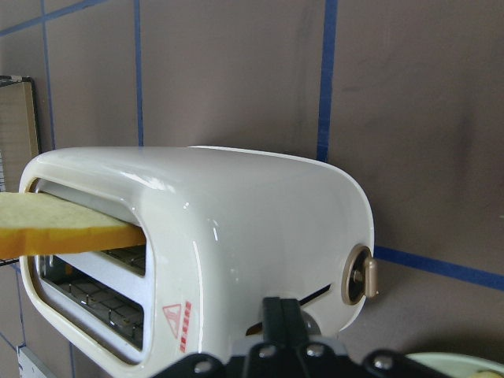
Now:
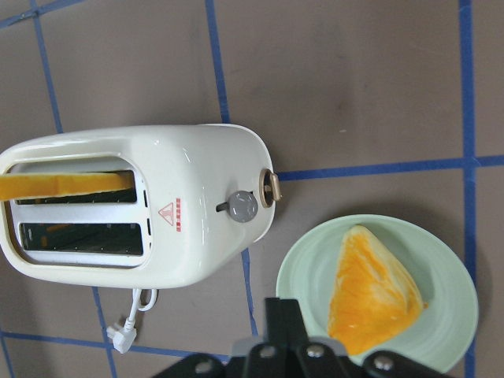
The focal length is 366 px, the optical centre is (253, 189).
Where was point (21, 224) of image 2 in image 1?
hidden
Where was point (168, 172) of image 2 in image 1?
[182, 258]
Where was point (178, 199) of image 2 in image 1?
[188, 304]
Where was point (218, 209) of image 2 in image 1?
[249, 333]
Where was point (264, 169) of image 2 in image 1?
[360, 246]
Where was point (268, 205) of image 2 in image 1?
[353, 301]
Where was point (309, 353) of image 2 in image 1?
on the gripper
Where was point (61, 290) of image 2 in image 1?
hidden
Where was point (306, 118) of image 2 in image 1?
[445, 180]
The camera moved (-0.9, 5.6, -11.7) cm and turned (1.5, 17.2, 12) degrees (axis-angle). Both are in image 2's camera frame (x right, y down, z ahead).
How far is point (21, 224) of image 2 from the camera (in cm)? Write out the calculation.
Same point in image 1: hidden, so can't triangulate
Estimated depth ≈ 33.0 cm
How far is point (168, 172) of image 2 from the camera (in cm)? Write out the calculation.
Same point in image 1: (182, 258)
Lens distortion: small
With the camera's turn undone = (182, 258) rotated by (-1.5, -17.2, -12) degrees = (77, 303)
Disparity in y = 303 - 172 = 131 px
Pixels from centre = 303 - 189 = 114 px
Depth = (focal length × move down - pixels from centre × move ahead) / disparity = (366 × 5.6 - 114 × (-11.7)) / 131 = (2049.6 - (-1333.8)) / 131 = 3383.4 / 131 = 25.8 cm
